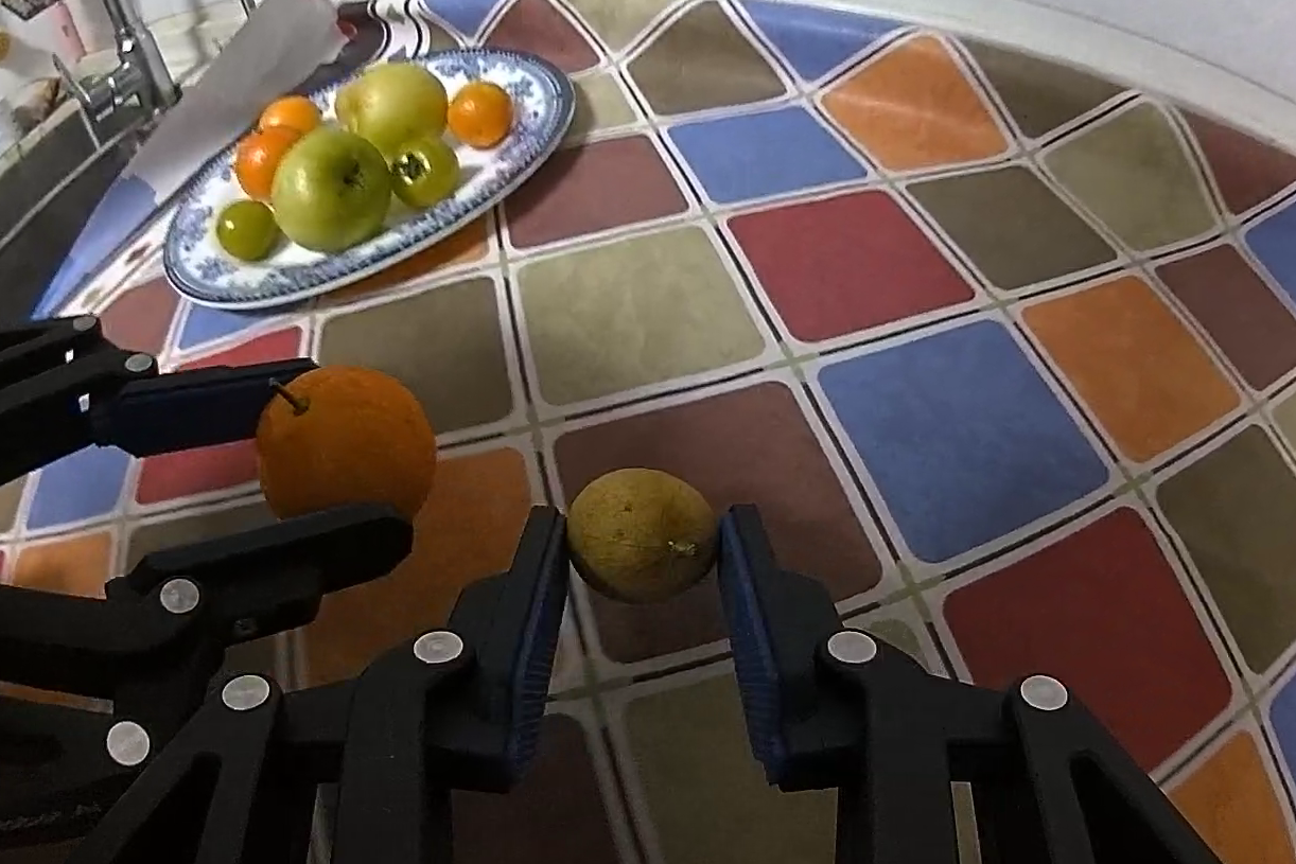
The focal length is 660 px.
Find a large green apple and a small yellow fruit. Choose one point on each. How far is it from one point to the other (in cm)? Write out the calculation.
Large green apple: pixel (335, 180), depth ≈ 22.2 cm
Small yellow fruit: pixel (642, 534), depth ≈ 11.0 cm
Gap in the image plane ≈ 15.0 cm
Depth gap = 22.2 - 11.0 = 11.2 cm
Distance = √(gap in the image plane² + depth gap²) = √(15.0² + 11.2²) = 18.7 cm
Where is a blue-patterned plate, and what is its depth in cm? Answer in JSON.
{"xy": [217, 281], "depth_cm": 23.5}
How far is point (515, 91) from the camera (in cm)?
31.4
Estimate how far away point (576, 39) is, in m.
0.343
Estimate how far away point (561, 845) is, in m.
0.108
